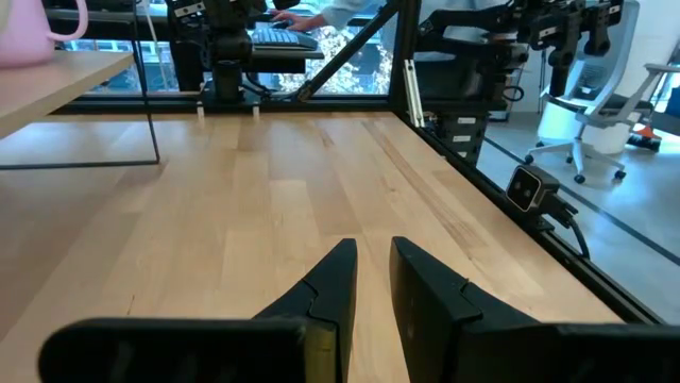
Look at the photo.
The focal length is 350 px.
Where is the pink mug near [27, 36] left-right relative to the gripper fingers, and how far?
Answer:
left 296 millimetres
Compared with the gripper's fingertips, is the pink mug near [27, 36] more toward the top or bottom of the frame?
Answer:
top
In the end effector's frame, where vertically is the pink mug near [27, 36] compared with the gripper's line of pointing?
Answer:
up 84 millimetres
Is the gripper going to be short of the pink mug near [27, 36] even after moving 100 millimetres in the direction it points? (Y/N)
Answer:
Y
